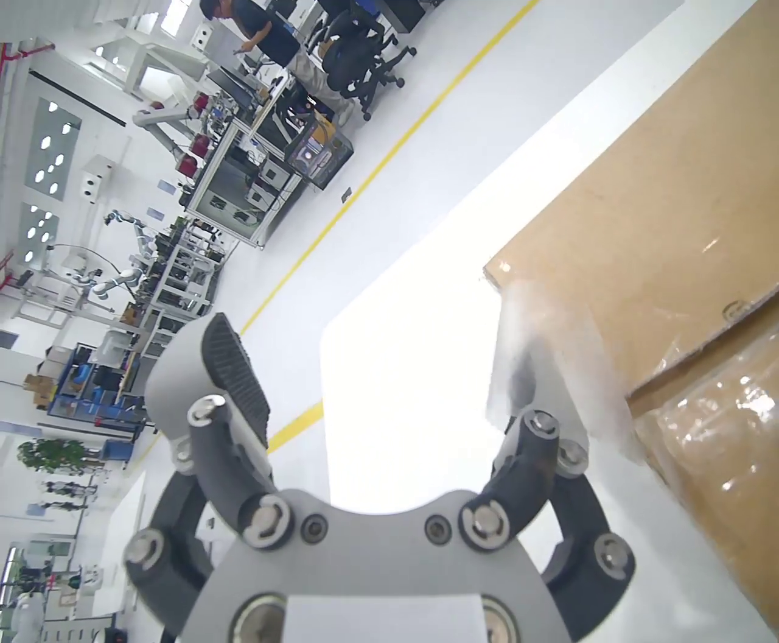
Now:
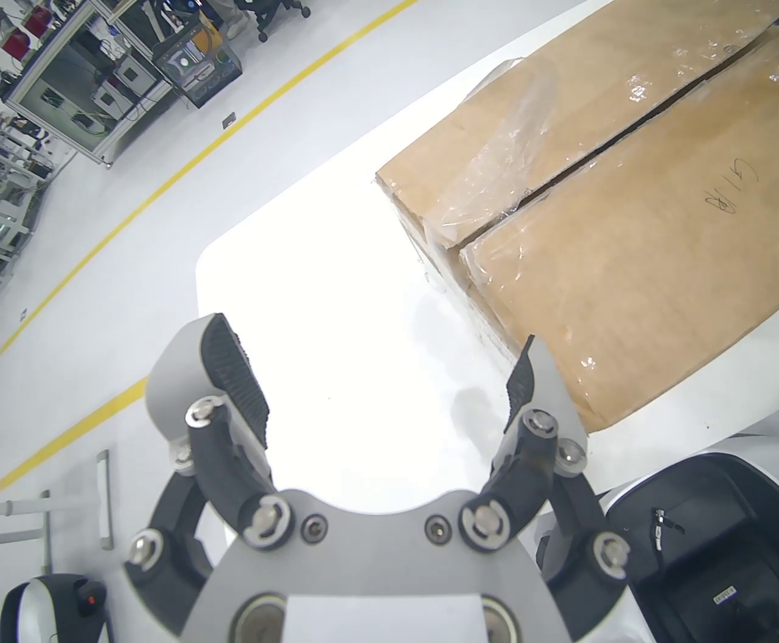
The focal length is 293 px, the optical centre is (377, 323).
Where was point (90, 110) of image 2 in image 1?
[245, 207]
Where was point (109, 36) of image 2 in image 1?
[252, 147]
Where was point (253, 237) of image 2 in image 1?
[366, 314]
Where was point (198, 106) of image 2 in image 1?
[322, 188]
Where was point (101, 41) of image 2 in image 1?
[247, 152]
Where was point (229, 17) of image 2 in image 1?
[338, 108]
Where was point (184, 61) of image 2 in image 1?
[308, 154]
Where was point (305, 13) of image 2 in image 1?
[400, 84]
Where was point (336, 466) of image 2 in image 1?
hidden
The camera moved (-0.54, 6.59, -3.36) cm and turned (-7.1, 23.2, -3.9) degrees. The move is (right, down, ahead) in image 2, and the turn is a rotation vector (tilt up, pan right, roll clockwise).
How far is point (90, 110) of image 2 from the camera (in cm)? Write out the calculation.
Match in image 1: (245, 207)
Lens distortion: too large to triangulate
Estimated depth ~ 227.5 cm
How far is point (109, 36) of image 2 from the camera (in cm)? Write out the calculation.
Match in image 1: (252, 147)
Lens distortion: too large to triangulate
Estimated depth ~ 218.4 cm
